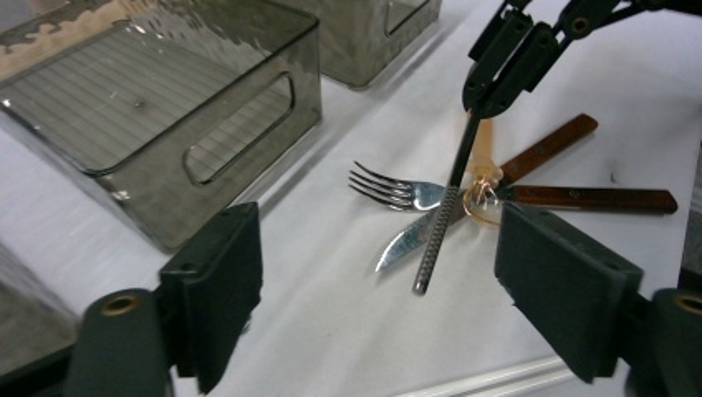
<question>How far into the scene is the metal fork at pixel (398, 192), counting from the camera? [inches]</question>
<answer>9.2 in</answer>
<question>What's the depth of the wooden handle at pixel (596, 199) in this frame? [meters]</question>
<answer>0.221 m</answer>
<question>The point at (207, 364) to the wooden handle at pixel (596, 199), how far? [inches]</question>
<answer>9.4 in</answer>
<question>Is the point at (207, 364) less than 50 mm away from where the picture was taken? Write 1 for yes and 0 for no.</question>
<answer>0</answer>
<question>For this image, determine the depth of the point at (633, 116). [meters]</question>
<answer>0.277 m</answer>
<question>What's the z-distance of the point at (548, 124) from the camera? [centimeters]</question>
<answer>27.3 cm</answer>
